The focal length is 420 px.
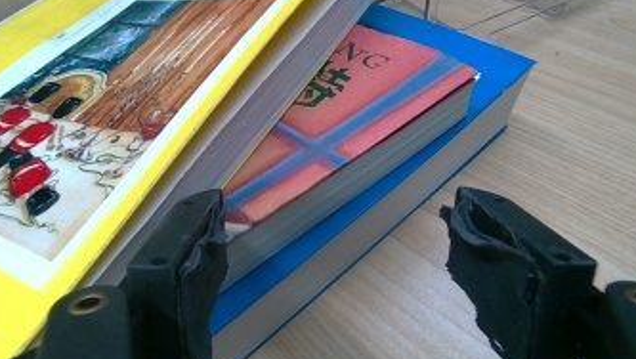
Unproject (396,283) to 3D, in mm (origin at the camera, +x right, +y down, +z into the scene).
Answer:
(28, 38, 150)

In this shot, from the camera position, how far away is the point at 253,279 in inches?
4.69

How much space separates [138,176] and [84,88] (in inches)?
2.26

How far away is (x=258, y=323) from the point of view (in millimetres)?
126

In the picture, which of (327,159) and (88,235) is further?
(327,159)

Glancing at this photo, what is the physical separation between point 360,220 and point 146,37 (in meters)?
0.10

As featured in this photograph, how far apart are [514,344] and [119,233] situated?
84 millimetres

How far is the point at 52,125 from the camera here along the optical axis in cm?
12.4

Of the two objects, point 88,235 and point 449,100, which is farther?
point 449,100

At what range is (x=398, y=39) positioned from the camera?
156mm

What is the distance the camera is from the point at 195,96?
0.11 meters

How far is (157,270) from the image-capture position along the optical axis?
0.209 ft

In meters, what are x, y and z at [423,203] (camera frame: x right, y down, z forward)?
(0.043, 0.010, 0.173)

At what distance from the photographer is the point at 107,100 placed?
12.7 cm

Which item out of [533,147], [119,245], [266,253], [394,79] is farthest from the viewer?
[533,147]

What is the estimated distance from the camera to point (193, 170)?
0.351 feet

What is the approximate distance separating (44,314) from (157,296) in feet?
0.10

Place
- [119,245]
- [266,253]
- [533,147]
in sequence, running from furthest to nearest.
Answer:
[533,147], [266,253], [119,245]

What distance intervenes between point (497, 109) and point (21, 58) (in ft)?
0.61

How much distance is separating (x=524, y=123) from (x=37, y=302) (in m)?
0.20

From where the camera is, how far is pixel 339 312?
0.14 metres

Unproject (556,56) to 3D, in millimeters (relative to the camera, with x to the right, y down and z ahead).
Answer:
(128, -66, 228)

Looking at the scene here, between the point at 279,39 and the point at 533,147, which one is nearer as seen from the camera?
the point at 279,39
